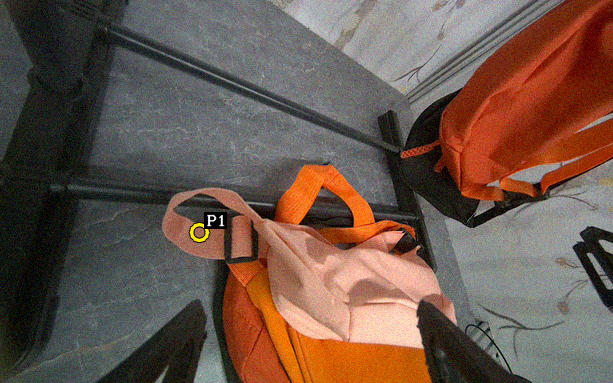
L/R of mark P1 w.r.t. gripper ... Left.
